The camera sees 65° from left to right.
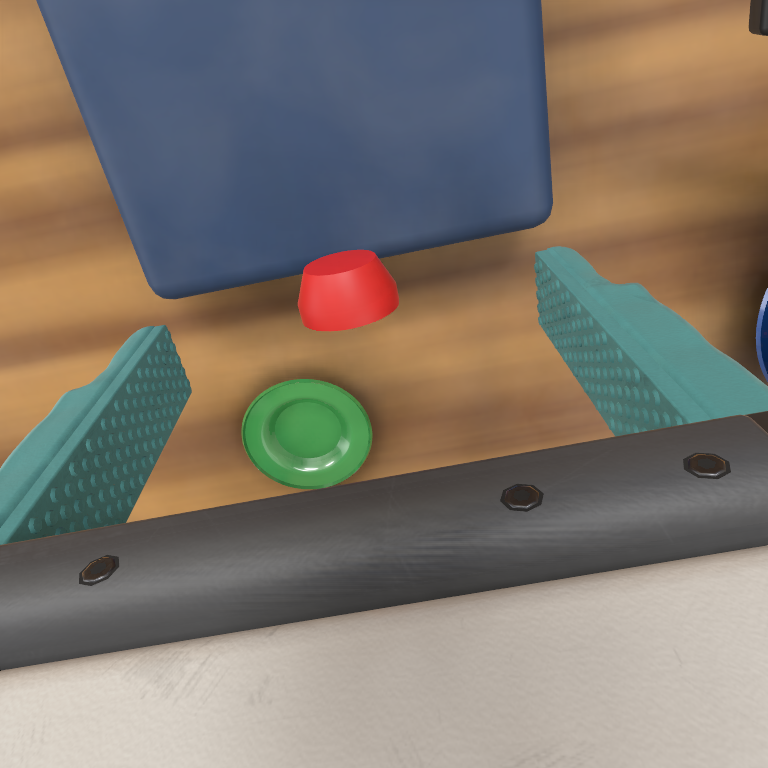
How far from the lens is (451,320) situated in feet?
0.87

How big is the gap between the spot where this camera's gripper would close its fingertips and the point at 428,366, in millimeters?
96

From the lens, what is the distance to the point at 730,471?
0.07 metres

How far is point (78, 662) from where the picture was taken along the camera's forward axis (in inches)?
2.37

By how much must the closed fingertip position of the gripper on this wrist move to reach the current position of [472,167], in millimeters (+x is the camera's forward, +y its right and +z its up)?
(3, 36, 49)

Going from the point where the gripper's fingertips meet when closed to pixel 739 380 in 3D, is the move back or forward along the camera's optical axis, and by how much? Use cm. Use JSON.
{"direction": "back", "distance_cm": 8.6}

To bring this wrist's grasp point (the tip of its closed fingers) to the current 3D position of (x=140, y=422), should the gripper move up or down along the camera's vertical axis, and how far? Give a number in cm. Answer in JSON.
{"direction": "down", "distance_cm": 2.8}

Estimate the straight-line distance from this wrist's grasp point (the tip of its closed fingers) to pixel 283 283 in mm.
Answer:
81

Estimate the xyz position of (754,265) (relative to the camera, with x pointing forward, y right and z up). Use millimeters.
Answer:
(258, 158, 51)

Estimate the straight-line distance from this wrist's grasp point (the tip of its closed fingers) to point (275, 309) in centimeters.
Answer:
8.5

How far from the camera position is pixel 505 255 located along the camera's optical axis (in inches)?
9.94

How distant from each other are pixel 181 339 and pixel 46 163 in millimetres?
83

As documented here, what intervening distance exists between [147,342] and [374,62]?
0.337ft

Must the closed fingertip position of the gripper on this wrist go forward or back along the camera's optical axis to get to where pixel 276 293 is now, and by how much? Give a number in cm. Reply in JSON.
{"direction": "forward", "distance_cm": 7.2}

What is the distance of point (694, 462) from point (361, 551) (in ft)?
0.13

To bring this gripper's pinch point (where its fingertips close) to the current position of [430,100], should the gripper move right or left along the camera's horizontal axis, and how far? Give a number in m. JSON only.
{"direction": "right", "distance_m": 0.022}

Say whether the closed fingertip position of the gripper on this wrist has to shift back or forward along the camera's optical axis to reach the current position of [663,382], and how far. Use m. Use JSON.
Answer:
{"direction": "back", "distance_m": 0.081}

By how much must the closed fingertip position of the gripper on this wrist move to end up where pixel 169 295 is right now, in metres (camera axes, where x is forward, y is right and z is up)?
(0.021, -0.064, 0.012)

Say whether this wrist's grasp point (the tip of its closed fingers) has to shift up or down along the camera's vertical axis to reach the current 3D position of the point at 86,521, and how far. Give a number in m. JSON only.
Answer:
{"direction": "down", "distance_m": 0.046}

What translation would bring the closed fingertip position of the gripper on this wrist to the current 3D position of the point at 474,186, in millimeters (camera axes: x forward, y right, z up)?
(6, 37, 44)
